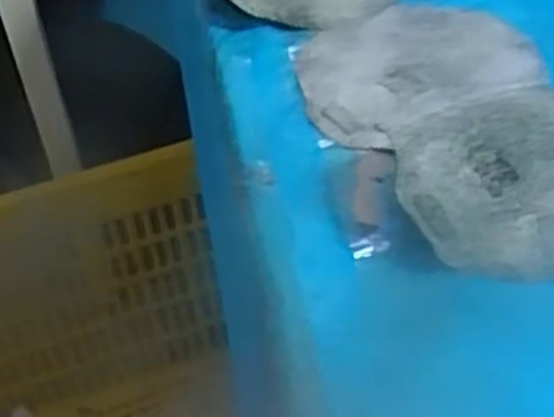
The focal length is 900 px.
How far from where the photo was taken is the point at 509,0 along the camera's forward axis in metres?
0.616

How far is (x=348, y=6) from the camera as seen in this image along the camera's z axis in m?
0.613

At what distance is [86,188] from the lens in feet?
3.616

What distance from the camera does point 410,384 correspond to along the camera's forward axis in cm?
40.2

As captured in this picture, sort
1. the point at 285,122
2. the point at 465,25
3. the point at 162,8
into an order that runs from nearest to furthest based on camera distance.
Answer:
the point at 285,122 → the point at 465,25 → the point at 162,8

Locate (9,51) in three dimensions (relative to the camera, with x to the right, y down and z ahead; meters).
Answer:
(-0.314, -0.184, 1.053)

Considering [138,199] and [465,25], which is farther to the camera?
[138,199]

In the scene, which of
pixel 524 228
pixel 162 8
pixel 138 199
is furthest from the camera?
pixel 138 199

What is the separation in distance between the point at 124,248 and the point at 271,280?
0.758m

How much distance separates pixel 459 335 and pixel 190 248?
0.824 m

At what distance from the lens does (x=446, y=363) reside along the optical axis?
0.407 metres

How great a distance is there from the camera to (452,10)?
23.94 inches

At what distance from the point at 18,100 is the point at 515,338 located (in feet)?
2.778

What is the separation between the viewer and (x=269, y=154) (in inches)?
20.32

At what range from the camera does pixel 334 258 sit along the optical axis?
45.9 centimetres

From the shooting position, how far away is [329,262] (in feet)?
1.497

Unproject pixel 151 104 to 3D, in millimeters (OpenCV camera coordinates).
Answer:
(-162, -133, 1159)

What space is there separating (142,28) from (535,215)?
682 mm

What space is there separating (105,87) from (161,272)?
26.4cm

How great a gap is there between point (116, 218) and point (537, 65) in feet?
2.305

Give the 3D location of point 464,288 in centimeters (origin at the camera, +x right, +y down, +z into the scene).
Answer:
(9.0, 3.9, 43.7)

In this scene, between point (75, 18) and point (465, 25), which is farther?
point (75, 18)

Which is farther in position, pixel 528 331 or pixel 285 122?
pixel 285 122
